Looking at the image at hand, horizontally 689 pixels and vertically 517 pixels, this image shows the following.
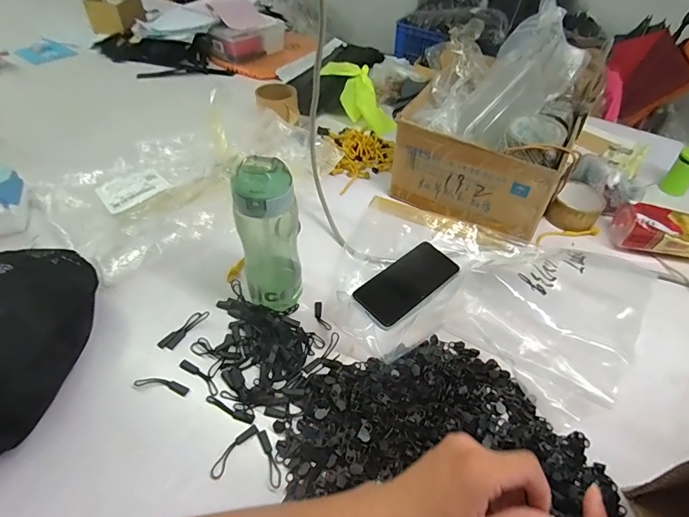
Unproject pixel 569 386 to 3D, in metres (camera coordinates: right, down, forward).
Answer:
(0.241, 0.136, 0.425)

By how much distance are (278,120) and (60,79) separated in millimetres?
680

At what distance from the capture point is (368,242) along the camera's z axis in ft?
2.099

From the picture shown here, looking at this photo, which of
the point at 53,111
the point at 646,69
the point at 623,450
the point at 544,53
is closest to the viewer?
the point at 623,450

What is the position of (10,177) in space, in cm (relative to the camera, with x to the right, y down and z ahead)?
(-52.5, -12.7, 68.3)

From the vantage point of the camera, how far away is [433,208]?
0.690 metres

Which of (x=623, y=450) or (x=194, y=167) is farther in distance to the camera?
(x=194, y=167)

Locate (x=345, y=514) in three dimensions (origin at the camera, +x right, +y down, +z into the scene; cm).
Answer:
(0.2, 17.7, 28.4)

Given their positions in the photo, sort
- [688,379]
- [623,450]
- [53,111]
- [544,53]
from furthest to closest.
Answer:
[53,111] > [544,53] > [688,379] > [623,450]

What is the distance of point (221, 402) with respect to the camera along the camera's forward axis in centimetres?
47.2

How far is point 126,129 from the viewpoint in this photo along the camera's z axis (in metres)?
1.028

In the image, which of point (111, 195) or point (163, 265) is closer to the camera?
point (163, 265)

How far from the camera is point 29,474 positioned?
0.415 meters

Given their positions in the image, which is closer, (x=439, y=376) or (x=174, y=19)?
(x=439, y=376)

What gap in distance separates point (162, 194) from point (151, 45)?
0.666 meters

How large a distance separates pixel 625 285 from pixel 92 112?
3.881 feet

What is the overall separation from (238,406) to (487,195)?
461mm

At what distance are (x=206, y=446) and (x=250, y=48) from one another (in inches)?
39.46

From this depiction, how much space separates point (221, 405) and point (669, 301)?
2.095 ft

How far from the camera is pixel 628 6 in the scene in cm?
211.0

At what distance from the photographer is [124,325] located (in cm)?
54.0

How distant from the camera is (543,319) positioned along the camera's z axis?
42.2cm

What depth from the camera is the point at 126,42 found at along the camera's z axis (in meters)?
1.142
